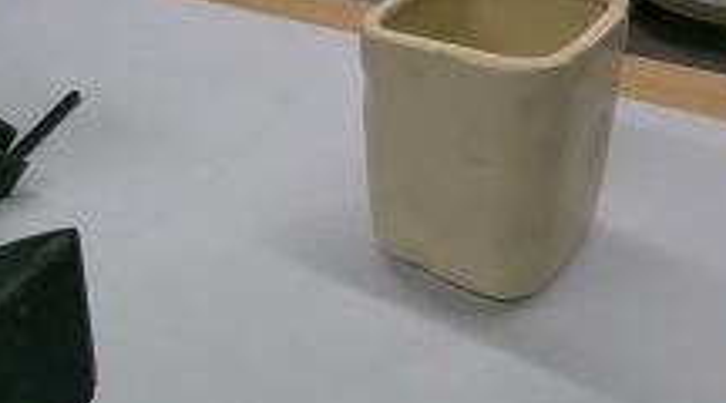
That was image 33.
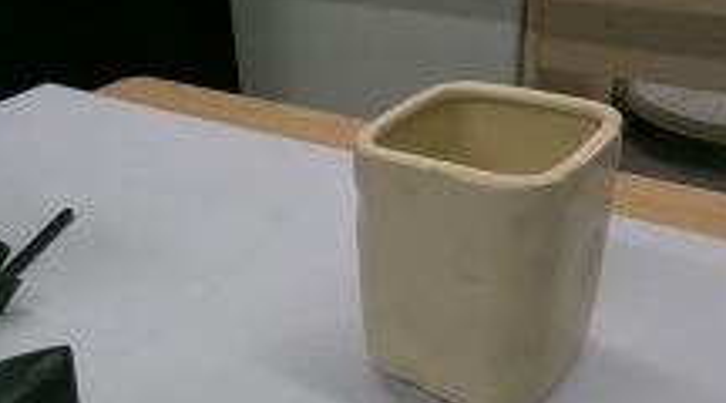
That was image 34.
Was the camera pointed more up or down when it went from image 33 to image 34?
up
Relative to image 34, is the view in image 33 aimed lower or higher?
lower
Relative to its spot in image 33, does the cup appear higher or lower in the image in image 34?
lower
